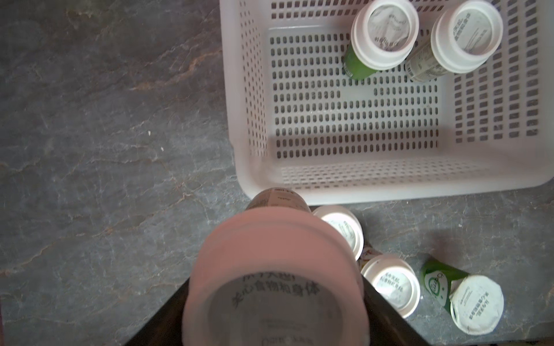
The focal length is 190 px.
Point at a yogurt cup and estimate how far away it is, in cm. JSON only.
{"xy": [274, 239], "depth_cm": 6.4}
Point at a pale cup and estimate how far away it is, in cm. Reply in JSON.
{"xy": [467, 32], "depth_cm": 22.7}
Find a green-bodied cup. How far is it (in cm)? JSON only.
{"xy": [385, 29], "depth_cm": 22.2}
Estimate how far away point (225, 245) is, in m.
0.065
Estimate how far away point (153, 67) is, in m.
0.289
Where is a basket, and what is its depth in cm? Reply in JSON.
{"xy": [398, 192], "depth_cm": 20.0}
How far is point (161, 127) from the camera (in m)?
0.293
